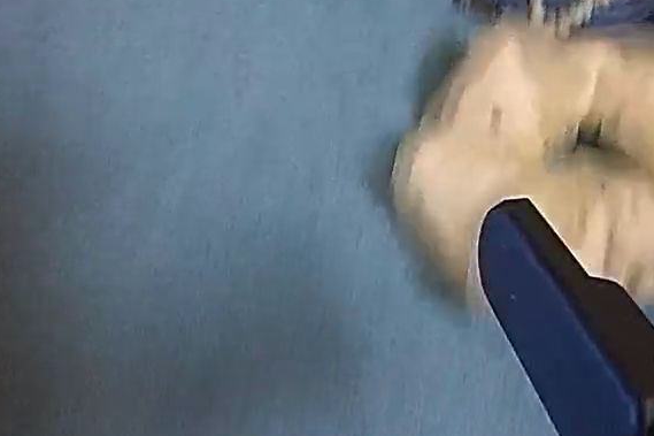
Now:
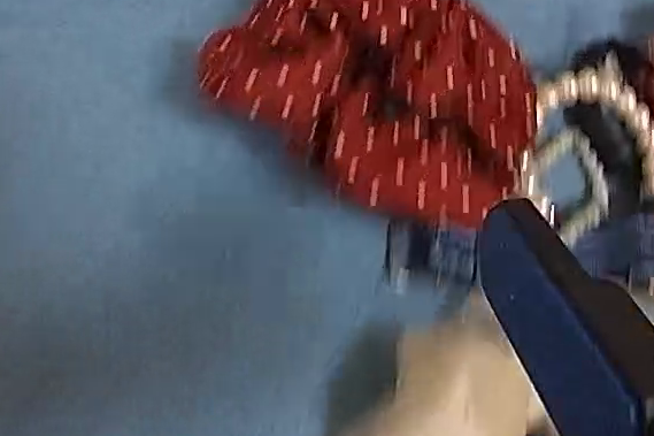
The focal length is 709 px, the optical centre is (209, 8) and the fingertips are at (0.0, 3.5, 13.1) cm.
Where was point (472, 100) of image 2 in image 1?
out of view
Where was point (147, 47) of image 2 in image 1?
out of view
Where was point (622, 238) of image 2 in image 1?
[652, 4]
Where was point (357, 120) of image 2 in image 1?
out of view
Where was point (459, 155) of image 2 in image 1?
out of view
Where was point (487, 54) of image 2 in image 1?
out of view
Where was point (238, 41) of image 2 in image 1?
out of view
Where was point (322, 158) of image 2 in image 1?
out of view
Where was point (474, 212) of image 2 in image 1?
out of view
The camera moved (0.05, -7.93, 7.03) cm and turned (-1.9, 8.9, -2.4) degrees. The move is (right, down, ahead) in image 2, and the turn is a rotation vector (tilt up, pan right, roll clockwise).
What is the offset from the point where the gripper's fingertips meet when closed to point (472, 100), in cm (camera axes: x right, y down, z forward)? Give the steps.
In image 1: out of view, so can't triangulate
Depth by eye: about 17.1 cm
Right of the camera: about 6.7 cm
Down from the camera: about 2.3 cm
Offset = (right, down, depth) - fingertips = (6.7, 2.3, 17.1) - (0.0, 3.5, 13.1) = (6.7, -1.2, 4.0) cm
If I closed now, would that point be between the fingertips? no
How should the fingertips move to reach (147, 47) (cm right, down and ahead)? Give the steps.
In image 1: out of view, so can't triangulate
Depth by eye: about 20.7 cm
Right of the camera = (x - centre x) * depth / focal length = (147 - 209) * 20.7 / 709 = -1.8 cm
Down from the camera = (y - centre y) * depth / focal length = (47 - 8) * 20.7 / 709 = 1.1 cm
Offset = (right, down, depth) - fingertips = (-1.8, 1.1, 20.7) - (0.0, 3.5, 13.1) = (-1.8, -2.4, 7.6) cm
If I closed now, would that point be between the fingertips? no
